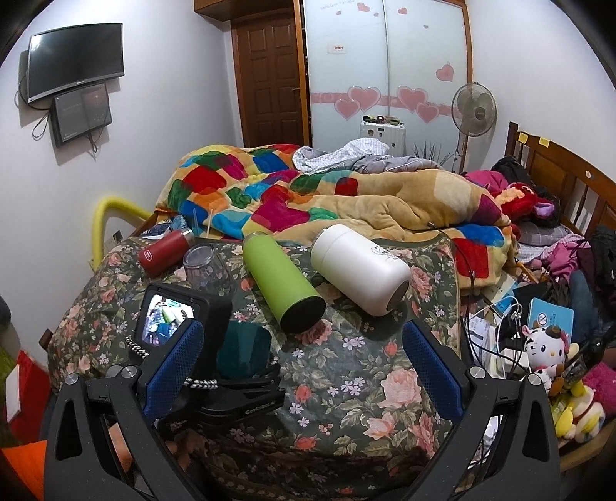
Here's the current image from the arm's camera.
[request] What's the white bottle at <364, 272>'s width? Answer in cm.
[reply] 8.0 centimetres
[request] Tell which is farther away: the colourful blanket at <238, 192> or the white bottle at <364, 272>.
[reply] the colourful blanket
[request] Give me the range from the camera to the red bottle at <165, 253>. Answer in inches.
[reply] 16.3 inches
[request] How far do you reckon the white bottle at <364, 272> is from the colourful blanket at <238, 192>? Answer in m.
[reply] 0.717 metres
